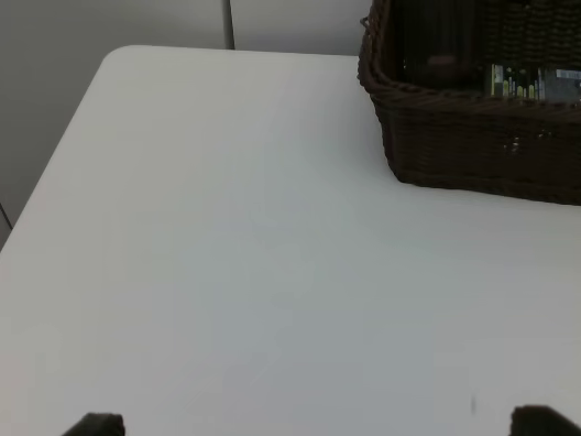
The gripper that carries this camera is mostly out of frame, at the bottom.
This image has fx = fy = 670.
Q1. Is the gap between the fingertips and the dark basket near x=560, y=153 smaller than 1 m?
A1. yes

